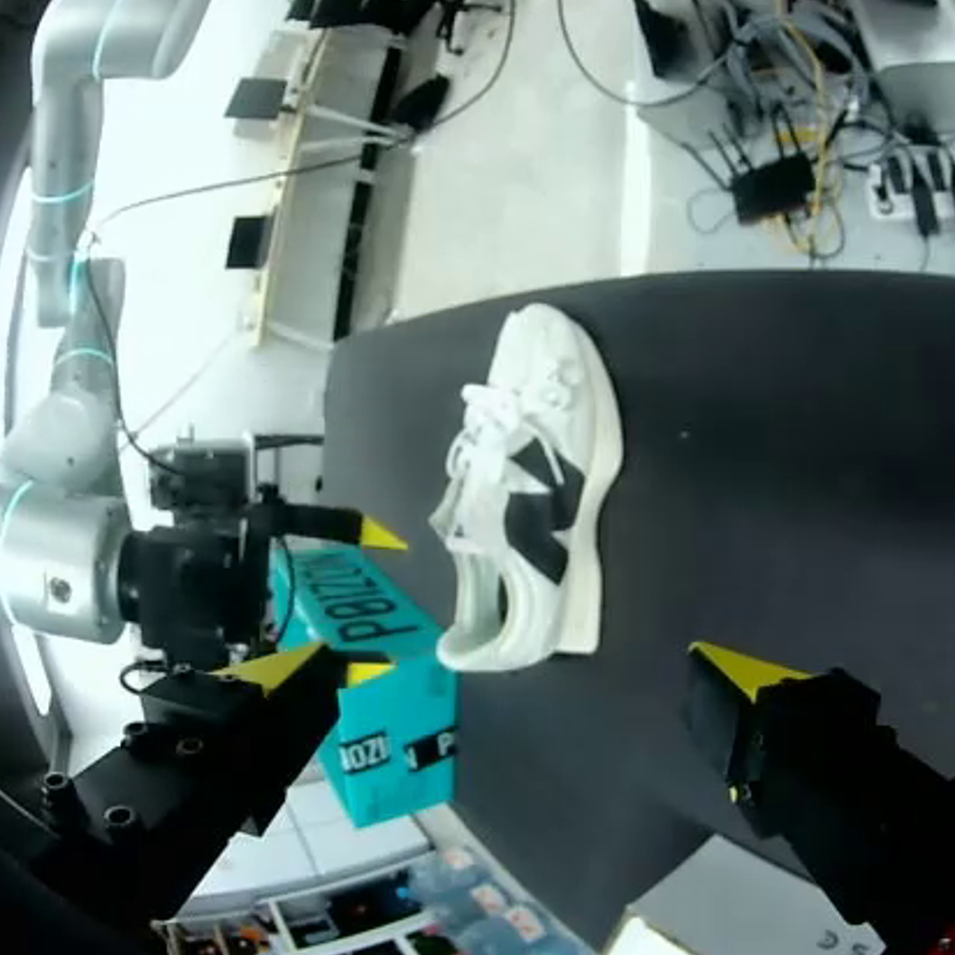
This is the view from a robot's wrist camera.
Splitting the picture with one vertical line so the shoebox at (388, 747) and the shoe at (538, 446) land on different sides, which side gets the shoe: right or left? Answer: right
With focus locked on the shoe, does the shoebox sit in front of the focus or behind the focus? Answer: behind the focus
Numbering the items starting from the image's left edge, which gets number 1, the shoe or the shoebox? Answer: the shoebox
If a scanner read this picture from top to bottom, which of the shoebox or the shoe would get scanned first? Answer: the shoe
